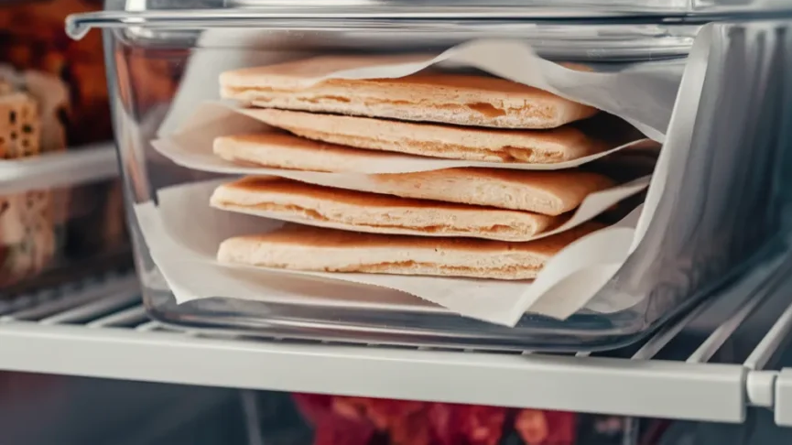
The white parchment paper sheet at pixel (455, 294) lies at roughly 23.2 inches from the camera.
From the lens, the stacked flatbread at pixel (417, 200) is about 23.6 inches away.
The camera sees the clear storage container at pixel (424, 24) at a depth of 22.8 inches.
